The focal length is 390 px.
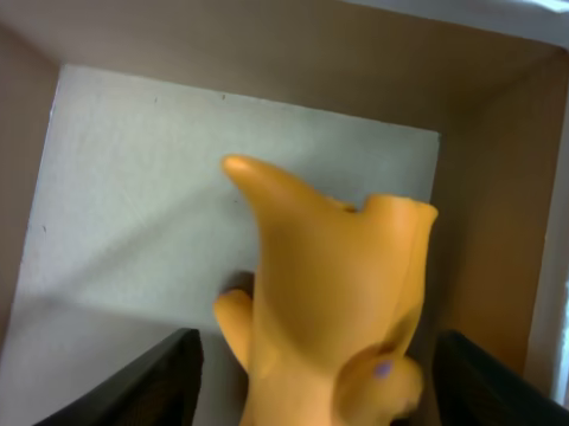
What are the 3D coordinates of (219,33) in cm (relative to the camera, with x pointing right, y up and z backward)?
(-2.0, 5.7, -12.3)

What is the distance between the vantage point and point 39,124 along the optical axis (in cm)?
18.2

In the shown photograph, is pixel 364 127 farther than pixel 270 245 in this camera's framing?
Yes

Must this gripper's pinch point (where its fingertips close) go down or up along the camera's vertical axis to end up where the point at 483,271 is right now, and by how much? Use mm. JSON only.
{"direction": "up", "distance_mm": 17}

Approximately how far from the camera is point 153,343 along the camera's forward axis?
179 millimetres

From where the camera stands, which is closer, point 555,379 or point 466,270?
point 555,379

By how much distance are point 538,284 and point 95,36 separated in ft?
0.536

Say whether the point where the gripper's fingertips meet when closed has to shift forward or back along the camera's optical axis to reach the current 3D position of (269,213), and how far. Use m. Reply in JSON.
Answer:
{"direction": "forward", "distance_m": 0.022}

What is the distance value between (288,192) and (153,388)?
6.4 cm

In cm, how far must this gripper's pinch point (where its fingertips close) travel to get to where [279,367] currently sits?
2.4

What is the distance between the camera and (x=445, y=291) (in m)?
0.135

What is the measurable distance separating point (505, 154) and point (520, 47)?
1.13 inches

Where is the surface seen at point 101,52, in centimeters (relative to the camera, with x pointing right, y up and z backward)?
(-7.5, 6.6, -16.1)

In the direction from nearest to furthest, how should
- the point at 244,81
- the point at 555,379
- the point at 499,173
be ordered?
the point at 555,379, the point at 499,173, the point at 244,81

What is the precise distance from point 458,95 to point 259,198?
78mm

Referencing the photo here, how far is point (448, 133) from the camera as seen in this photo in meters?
0.165

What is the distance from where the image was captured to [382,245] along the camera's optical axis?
11.4 centimetres

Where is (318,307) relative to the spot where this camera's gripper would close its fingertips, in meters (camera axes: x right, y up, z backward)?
(0.003, 0.007, -0.015)

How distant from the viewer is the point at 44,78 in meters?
0.179

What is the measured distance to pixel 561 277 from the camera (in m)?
0.075

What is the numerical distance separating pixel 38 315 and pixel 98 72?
0.115 meters

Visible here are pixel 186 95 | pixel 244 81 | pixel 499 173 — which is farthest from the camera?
pixel 186 95

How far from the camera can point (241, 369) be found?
17.5 cm

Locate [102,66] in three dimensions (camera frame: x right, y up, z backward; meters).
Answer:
(-0.082, 0.066, -0.179)

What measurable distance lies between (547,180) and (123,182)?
16.6 cm

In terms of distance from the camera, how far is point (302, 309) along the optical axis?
0.366ft

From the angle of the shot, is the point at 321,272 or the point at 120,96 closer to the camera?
the point at 321,272
